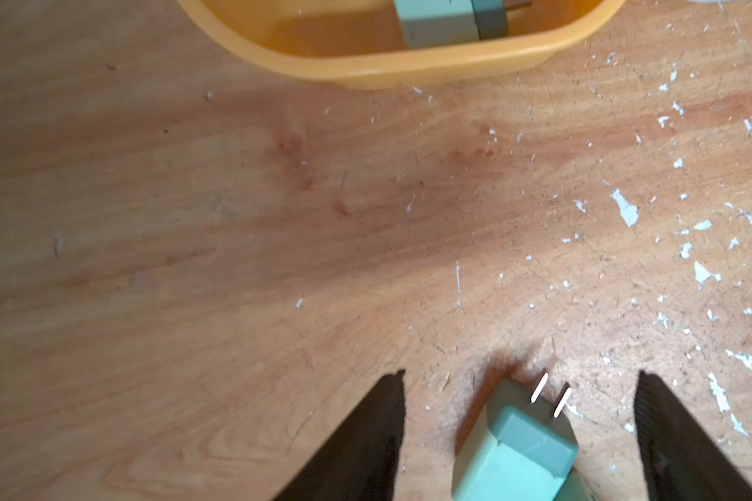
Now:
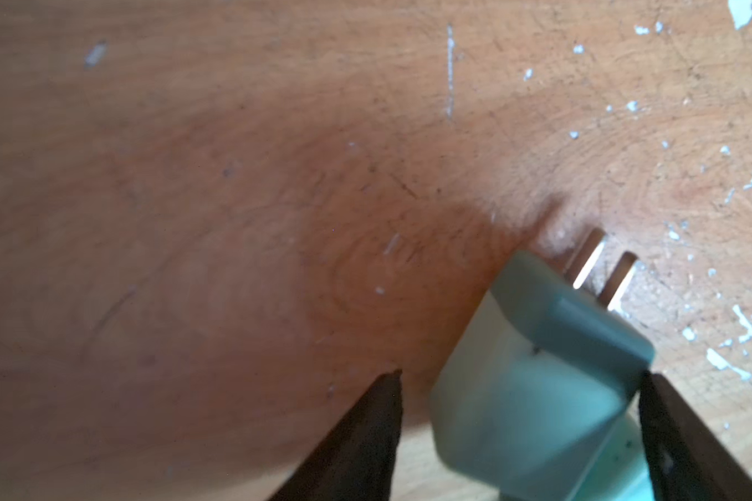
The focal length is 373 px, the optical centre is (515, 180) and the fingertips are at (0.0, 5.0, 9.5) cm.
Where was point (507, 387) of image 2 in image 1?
[490, 465]
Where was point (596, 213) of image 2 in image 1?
[551, 351]
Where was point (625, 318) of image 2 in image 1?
[579, 418]
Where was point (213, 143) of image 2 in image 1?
[346, 337]
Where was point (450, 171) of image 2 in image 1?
[462, 336]
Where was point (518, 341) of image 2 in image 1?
[495, 438]
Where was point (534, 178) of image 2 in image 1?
[510, 334]
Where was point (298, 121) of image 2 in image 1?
[384, 319]
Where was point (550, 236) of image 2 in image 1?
[524, 367]
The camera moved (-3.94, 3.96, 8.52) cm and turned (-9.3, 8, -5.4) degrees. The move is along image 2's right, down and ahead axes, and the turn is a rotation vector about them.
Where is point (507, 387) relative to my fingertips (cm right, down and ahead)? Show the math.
In image 1: (490, 465)
Lens distortion: small
With the camera's turn undone = (490, 465) rotated by (9.3, -8, 5.4) degrees = (420, 379)
Disparity in x = 420 - 507 = -87 px
Pixels from centre = 420 - 515 = -95 px
Depth = (focal length * move right - pixels from centre * move ahead) / disparity = (373 * (-3.94) - (-95) * 8.52) / (-87) = (-1469.62 - (-809.4)) / (-87) = -660.22 / (-87) = 7.6 cm
Right of the camera ~ -0.2 cm
Down from the camera ~ 4.0 cm
From the fingertips = (right, down, depth) - fingertips = (-0.2, 4.0, 7.6) - (0.0, 5.0, 9.5) = (-0.2, -1.0, -1.9) cm
Would the fingertips close on that exact spot? no
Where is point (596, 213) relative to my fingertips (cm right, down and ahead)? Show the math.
In image 1: (551, 351)
Lens distortion: small
With the camera's turn undone = (551, 351) rotated by (9.3, -8, 5.4) degrees = (486, 282)
Disparity in x = 486 - 596 = -110 px
Pixels from centre = 486 - 515 = -29 px
Depth = (focal length * move right - pixels from centre * move ahead) / disparity = (373 * (-3.94) - (-29) * 8.52) / (-110) = (-1469.62 - (-247.08)) / (-110) = -1222.54 / (-110) = 11.1 cm
Right of the camera = (x - centre x) * depth / focal length = (596 - 515) * 11.1 / 373 = 2.4 cm
Down from the camera = (y - centre y) * depth / focal length = (213 - 180) * 11.1 / 373 = 1.0 cm
From the fingertips = (right, down, depth) - fingertips = (2.4, 1.0, 11.1) - (0.0, 5.0, 9.5) = (2.4, -4.0, 1.6) cm
Would the fingertips close on that exact spot? no
